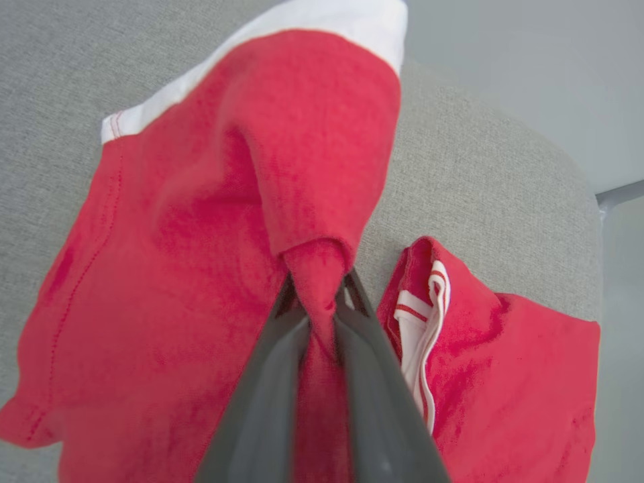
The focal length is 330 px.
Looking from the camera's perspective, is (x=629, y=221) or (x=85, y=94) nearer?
(x=85, y=94)

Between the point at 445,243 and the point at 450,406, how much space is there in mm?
119

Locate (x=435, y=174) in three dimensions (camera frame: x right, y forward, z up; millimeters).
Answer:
(91, 277, 55)

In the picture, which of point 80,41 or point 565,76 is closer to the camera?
point 80,41

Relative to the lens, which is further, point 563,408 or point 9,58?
point 563,408

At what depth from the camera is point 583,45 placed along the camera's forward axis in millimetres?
490

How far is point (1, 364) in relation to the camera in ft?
0.494

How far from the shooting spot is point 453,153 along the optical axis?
0.292 metres

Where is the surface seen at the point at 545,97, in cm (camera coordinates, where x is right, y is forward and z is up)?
(39.2, 59.2, 25.3)

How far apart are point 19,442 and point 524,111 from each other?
2.583 feet

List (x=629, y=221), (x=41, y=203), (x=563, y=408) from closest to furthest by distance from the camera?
(x=41, y=203), (x=563, y=408), (x=629, y=221)

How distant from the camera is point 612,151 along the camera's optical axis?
667mm

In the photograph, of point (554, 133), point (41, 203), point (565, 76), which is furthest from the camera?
point (554, 133)

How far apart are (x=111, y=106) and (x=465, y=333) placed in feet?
0.847

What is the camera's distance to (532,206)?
0.322 metres

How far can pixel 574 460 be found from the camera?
0.245m

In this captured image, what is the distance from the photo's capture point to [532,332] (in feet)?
0.786

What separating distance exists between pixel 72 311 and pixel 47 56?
6.14 inches

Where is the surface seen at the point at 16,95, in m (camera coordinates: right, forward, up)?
(-0.173, 0.171, 0.083)

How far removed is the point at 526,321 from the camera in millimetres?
240

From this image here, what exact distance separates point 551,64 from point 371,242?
1.725ft

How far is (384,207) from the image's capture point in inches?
9.80

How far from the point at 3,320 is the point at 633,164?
0.973 metres
